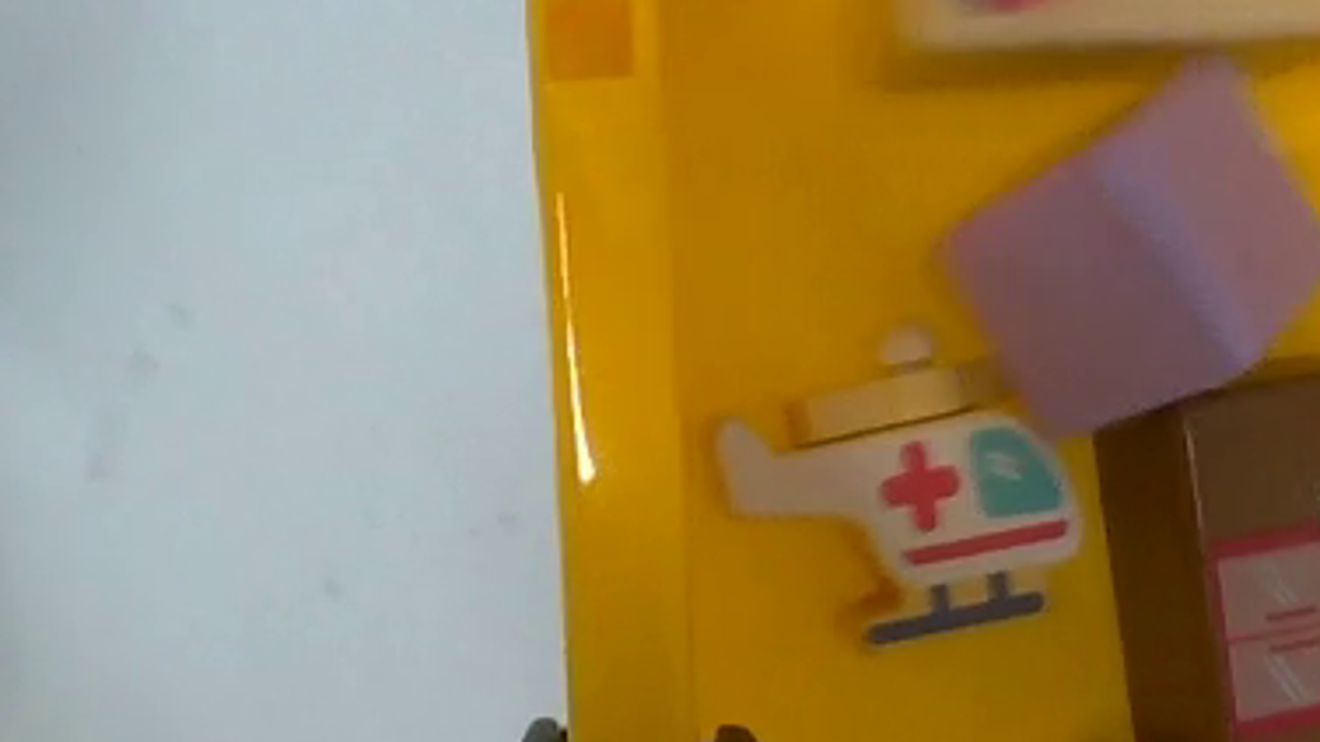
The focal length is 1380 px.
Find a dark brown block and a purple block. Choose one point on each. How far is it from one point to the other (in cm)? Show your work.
Dark brown block: pixel (1262, 502), depth ≈ 19.4 cm
Purple block: pixel (1132, 281), depth ≈ 18.6 cm
Offset in the image plane ≈ 3.6 cm
Depth offset = 19.4 − 18.6 = 0.8 cm
Distance = √(offset in the image plane² + depth offset²) = √(3.6² + 0.8²) = 3.7 cm
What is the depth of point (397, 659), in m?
0.335
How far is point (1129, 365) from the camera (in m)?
0.191
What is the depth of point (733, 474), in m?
0.203
